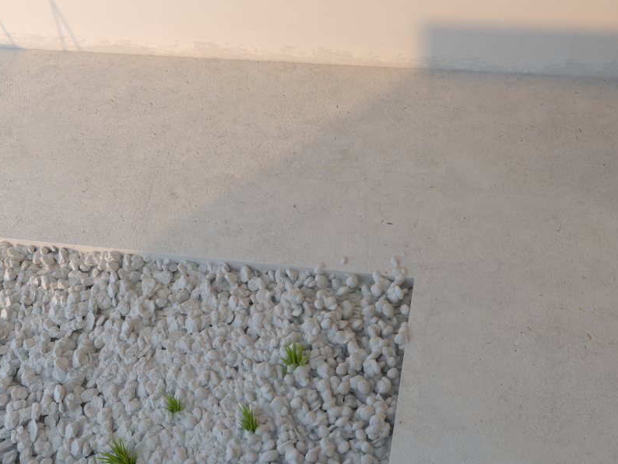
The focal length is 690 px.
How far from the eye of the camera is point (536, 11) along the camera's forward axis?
102 inches

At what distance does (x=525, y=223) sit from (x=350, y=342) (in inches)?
29.3

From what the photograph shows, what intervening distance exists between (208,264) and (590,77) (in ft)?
5.49

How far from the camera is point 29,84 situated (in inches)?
121

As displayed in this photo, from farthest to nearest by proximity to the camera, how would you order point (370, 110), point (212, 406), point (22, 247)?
point (370, 110) → point (22, 247) → point (212, 406)

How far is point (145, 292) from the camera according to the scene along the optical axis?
2279mm

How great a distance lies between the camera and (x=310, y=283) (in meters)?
2.20

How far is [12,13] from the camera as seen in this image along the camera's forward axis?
3.11 meters

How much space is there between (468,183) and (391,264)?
17.8 inches

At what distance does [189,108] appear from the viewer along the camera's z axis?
285 centimetres

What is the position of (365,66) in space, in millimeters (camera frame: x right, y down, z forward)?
(236, -682, 2926)

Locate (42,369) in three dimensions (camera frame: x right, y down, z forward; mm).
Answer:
(-816, 421, 2114)

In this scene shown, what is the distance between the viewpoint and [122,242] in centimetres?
240

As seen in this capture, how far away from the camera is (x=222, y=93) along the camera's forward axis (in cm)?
290

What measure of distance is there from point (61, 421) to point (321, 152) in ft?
4.24

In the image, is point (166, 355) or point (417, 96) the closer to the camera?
point (166, 355)

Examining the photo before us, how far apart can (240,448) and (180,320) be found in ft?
1.62

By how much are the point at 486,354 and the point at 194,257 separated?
1.01 meters

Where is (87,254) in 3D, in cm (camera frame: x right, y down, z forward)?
(-76, 8, 241)

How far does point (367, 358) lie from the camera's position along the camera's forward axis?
1987 mm

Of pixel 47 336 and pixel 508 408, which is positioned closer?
pixel 508 408

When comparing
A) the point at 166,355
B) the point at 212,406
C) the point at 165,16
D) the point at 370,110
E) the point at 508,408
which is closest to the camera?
the point at 508,408

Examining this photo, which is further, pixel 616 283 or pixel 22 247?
pixel 22 247
